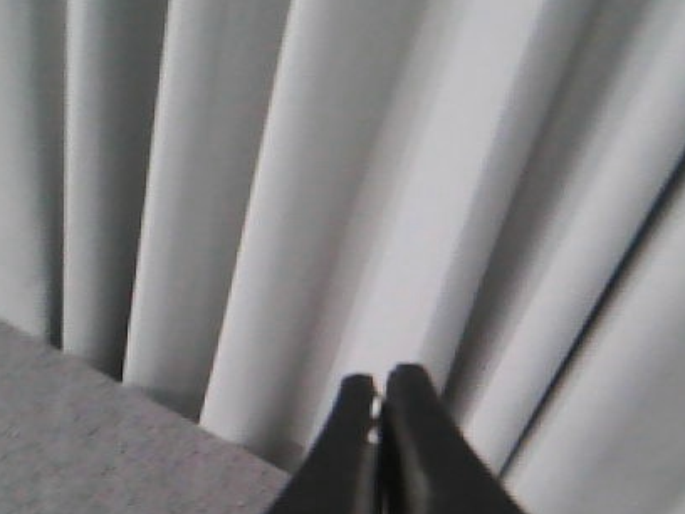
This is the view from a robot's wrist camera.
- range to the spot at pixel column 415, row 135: 54.1 centimeters
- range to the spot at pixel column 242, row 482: 67.7 centimeters
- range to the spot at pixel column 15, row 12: 61.7 centimeters
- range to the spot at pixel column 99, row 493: 64.2 centimeters
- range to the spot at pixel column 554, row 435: 56.8 centimeters
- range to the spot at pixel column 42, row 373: 72.7 centimeters
